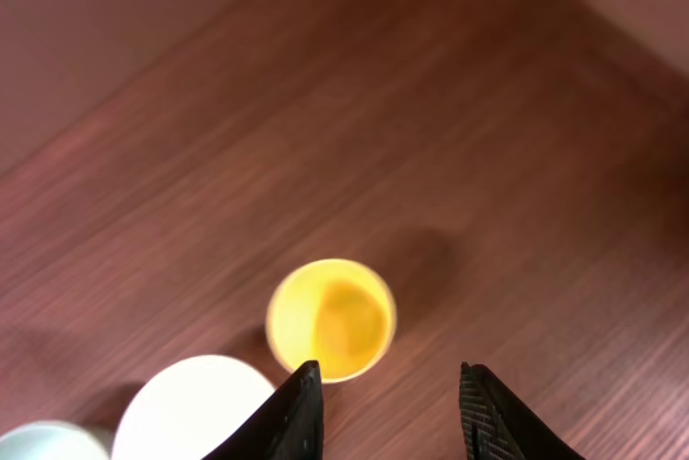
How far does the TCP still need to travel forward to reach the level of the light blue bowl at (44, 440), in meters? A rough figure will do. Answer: 0.13
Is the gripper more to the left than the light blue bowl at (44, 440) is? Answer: no
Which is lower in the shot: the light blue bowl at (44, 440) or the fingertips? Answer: the light blue bowl at (44, 440)
